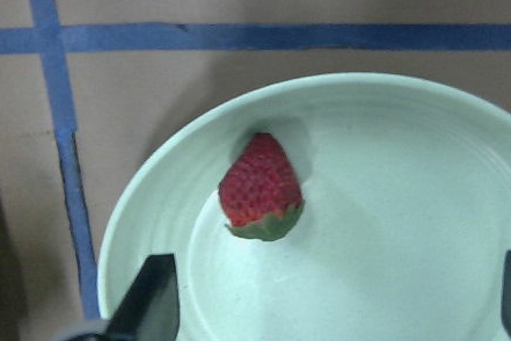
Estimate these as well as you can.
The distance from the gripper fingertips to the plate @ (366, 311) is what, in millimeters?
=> 91 millimeters
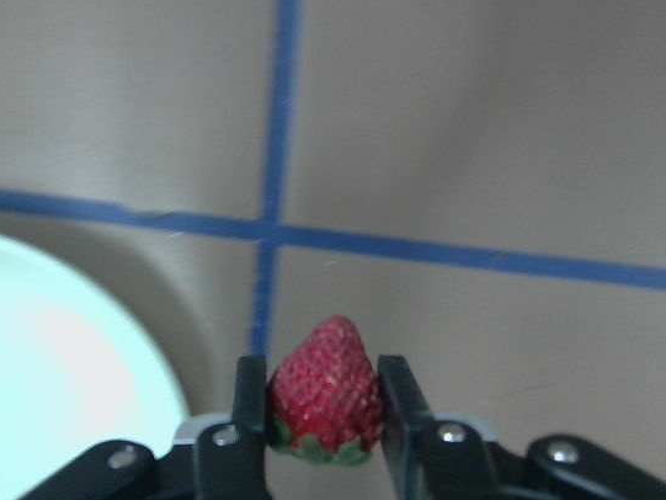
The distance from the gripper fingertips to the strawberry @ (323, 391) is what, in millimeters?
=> 21 millimeters
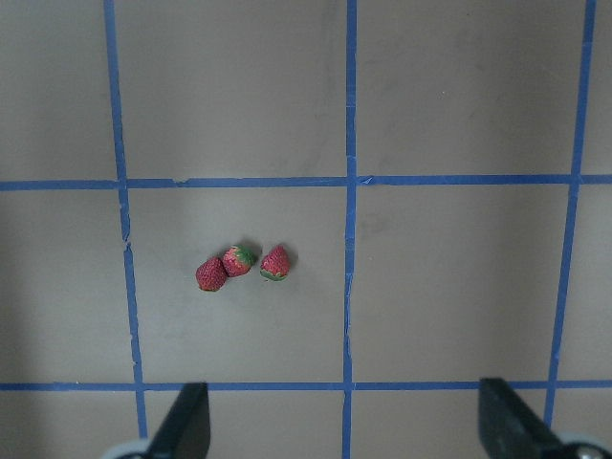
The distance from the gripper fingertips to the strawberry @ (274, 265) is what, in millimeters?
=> 304 millimeters
